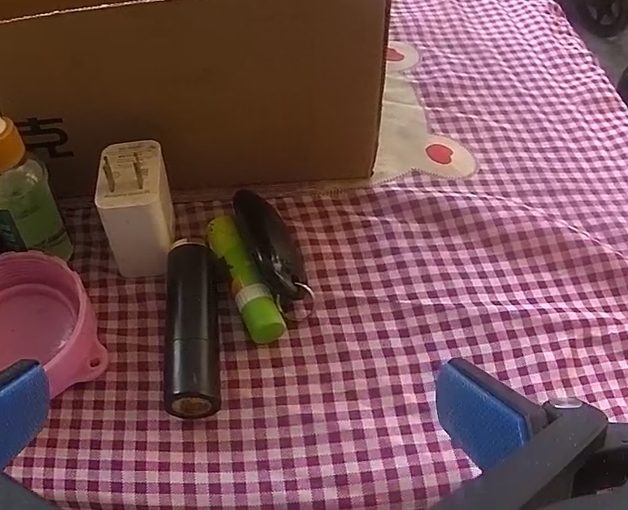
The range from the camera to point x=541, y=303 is 25.9 centimeters.
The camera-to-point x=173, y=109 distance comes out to 26.1 centimeters.
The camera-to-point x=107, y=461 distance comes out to 20.9 centimeters.
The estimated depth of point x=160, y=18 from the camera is 22.4 centimeters.
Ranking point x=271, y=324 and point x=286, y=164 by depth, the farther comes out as point x=286, y=164.
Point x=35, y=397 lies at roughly 11.3 centimeters from the camera.
